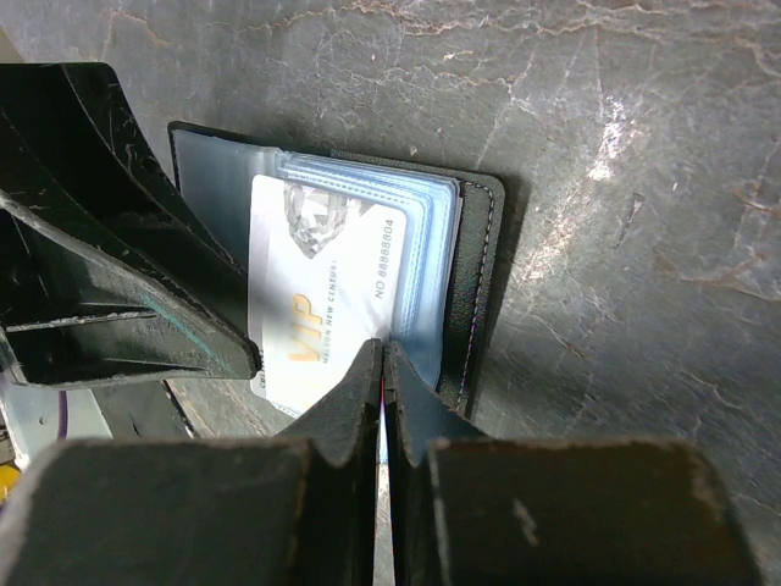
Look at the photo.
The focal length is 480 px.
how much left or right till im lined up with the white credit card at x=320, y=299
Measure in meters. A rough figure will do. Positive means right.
-0.02

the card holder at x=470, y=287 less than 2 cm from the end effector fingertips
no

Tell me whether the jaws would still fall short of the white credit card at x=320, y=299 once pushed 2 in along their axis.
no

